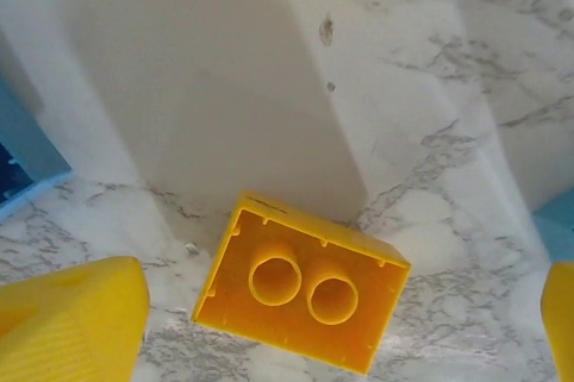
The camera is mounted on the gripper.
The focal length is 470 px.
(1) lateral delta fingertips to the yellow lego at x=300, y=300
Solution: From here, 12 mm left.
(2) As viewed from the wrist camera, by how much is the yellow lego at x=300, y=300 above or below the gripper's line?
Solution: Move 28 mm down.
